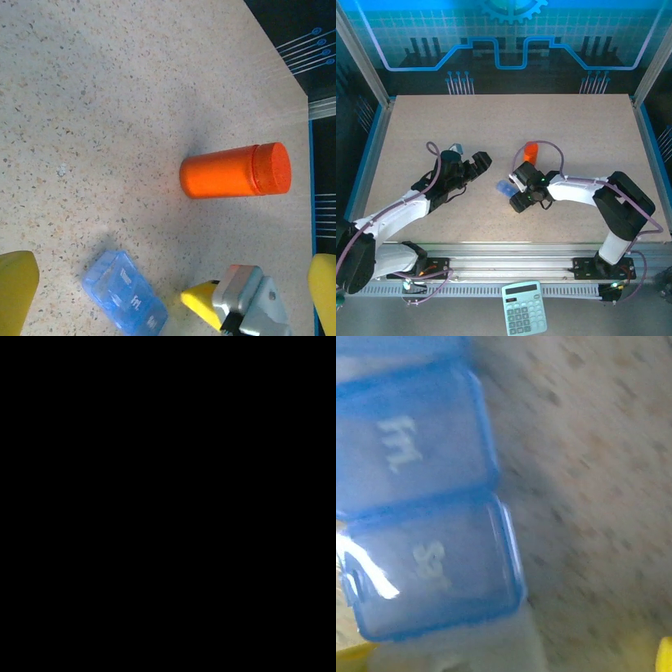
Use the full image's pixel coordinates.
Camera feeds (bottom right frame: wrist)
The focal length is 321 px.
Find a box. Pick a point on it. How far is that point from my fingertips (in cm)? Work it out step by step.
Where the fingertips would meet: at (529, 654), depth ≈ 9.3 cm
Box: at (414, 541), depth ≈ 7.6 cm
Forward = object depth - fingertip depth = 7.6 - 9.3 = -1.7 cm
Right of the fingertips ≈ -2.8 cm
Down from the fingertips ≈ -3.3 cm
Distance = √(forward² + right² + down²) = √((-1.7)² + (-2.8)² + (-3.3)²) = 4.6 cm
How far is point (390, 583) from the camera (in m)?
0.08
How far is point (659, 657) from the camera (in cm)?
9.3
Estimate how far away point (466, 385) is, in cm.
7.3
